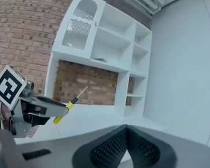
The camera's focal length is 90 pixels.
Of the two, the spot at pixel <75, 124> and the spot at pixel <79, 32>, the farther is the spot at pixel <79, 32>.
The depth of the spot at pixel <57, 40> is 615 mm.
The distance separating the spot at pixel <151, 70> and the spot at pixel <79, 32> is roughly 1094 mm.
